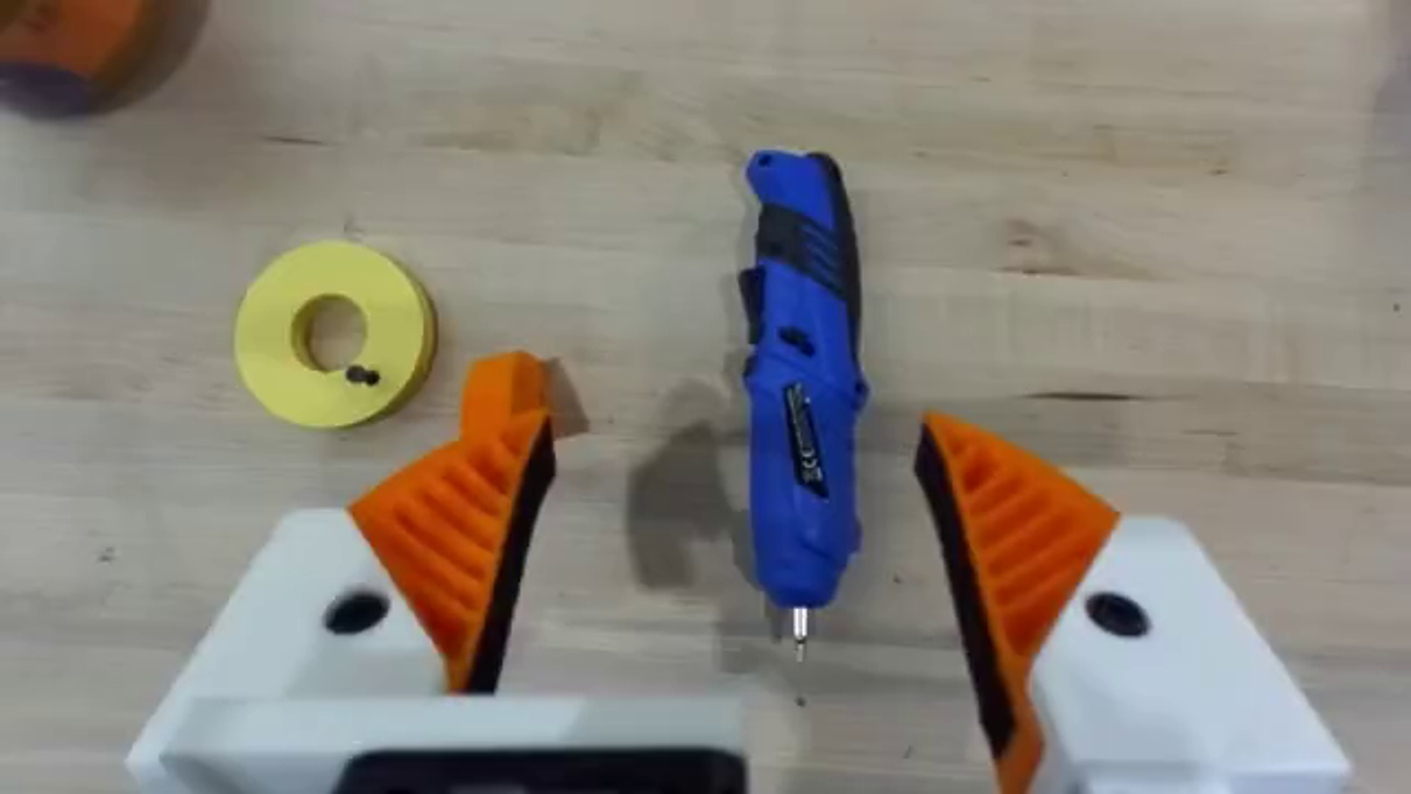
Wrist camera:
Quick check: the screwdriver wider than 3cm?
yes

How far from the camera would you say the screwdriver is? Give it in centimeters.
34.8cm

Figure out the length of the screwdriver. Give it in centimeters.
20.2cm

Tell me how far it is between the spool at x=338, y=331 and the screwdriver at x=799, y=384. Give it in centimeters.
22.6cm

